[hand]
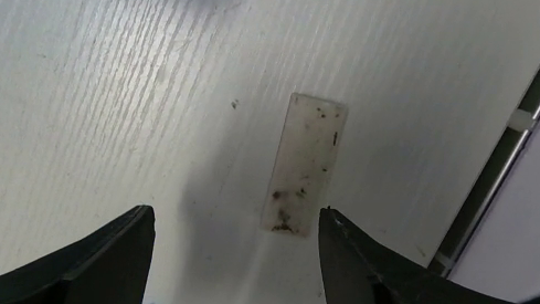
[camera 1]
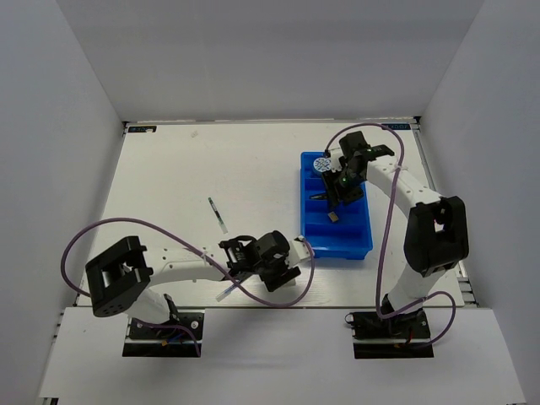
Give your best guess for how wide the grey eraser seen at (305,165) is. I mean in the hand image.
That'd be about 2.3 cm.

